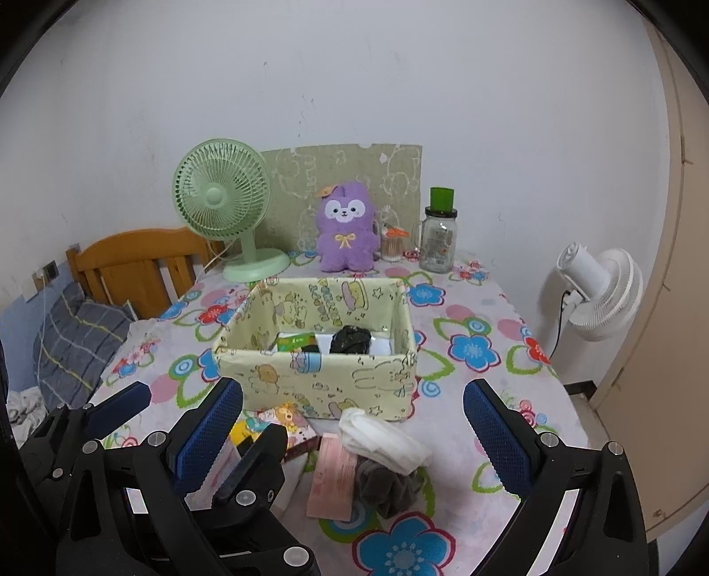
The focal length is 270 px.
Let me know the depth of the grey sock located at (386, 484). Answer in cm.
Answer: 17.1
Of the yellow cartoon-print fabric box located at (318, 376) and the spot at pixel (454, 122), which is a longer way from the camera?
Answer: spot at pixel (454, 122)
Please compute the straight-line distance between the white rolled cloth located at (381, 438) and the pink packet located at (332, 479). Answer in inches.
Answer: 3.0
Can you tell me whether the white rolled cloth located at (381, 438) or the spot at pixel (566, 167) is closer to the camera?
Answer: white rolled cloth located at (381, 438)
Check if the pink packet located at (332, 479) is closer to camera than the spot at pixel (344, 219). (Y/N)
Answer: Y.
